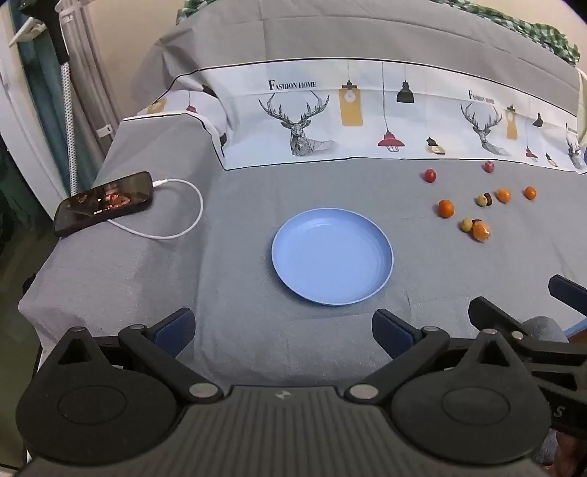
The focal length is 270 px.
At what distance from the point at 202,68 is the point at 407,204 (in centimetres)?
59.2

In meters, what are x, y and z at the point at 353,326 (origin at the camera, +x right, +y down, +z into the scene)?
(0.096, 0.116, 0.370)

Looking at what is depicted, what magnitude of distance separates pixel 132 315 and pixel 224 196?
1.192ft

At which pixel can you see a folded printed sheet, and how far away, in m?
[367,117], 0.664 m

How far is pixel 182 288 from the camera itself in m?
0.35

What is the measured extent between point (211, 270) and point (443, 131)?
2.413 feet

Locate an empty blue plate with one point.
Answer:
(332, 257)

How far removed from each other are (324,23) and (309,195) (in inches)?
18.55

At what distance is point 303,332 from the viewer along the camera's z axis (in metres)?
0.37

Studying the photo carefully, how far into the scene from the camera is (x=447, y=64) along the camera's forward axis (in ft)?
1.83

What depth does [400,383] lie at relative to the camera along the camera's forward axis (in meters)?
0.06

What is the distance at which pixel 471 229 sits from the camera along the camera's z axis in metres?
0.47

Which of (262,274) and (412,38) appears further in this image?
(412,38)

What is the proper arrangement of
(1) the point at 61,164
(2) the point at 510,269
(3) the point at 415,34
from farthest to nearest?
(1) the point at 61,164 → (3) the point at 415,34 → (2) the point at 510,269

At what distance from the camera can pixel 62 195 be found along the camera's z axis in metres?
0.77

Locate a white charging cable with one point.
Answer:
(202,206)

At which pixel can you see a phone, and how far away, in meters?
(104, 204), 0.311 meters

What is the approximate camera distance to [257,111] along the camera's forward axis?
64.3cm

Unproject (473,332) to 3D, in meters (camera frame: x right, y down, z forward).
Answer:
(0.293, 0.137, 0.335)

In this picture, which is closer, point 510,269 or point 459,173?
point 510,269

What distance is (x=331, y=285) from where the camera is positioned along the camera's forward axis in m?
0.41
